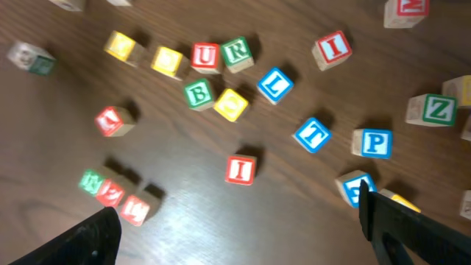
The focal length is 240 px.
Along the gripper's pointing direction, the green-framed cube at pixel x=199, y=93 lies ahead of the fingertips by 209 millimetres.
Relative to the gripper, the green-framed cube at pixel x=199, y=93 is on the left.
